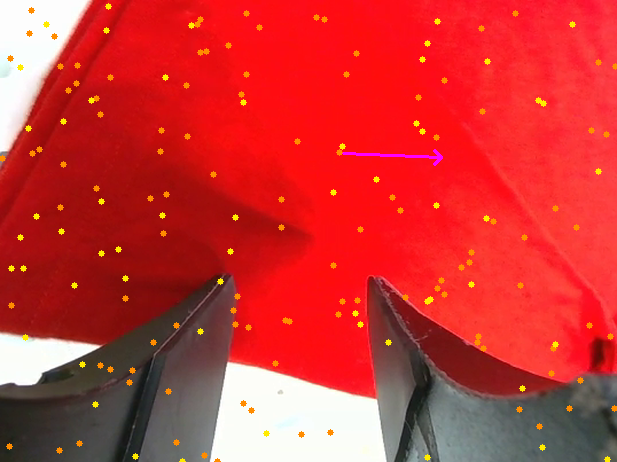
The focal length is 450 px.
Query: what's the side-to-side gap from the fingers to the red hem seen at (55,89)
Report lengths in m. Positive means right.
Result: -0.057
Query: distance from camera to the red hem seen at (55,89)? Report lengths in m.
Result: 0.108
